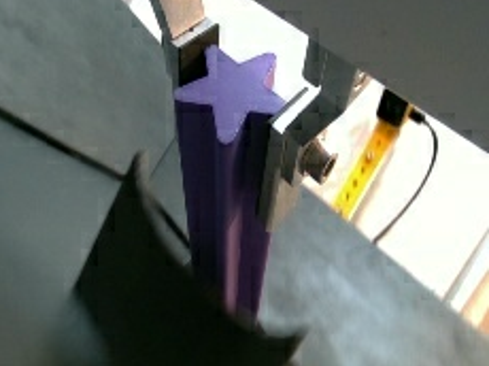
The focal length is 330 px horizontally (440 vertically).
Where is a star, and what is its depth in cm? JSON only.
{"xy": [234, 90], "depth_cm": 12.2}
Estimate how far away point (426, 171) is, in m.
0.52
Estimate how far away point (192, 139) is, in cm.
12.6
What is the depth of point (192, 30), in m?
0.13
